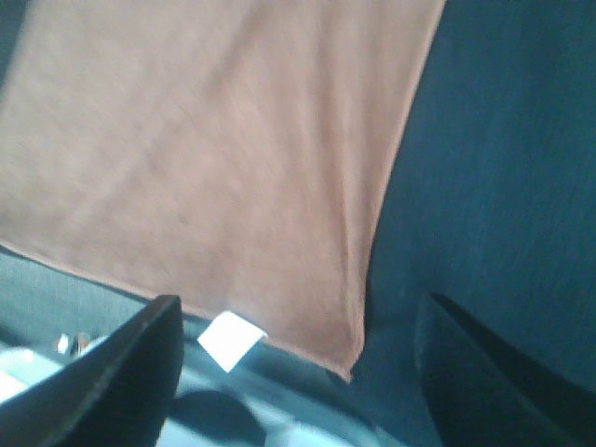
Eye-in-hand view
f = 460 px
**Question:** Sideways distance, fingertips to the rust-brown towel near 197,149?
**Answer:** 2.5in left or so.

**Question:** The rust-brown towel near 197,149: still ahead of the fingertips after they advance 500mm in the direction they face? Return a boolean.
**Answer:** false

